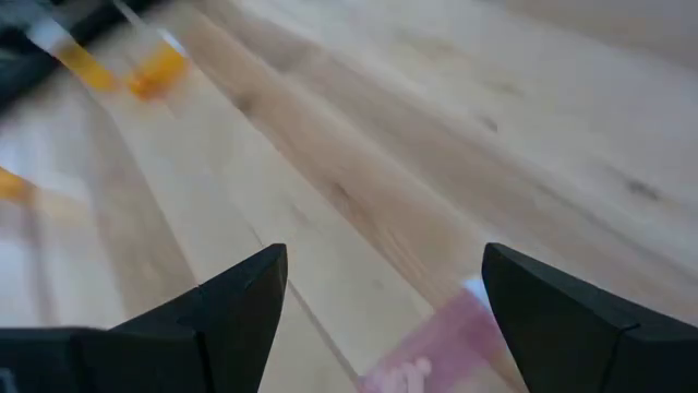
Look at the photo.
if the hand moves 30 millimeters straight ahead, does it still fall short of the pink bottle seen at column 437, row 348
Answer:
No
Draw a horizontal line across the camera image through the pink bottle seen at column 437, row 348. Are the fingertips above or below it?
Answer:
Above
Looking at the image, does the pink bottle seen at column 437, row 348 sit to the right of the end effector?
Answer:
Yes
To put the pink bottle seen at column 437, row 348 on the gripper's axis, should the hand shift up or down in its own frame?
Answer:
Down
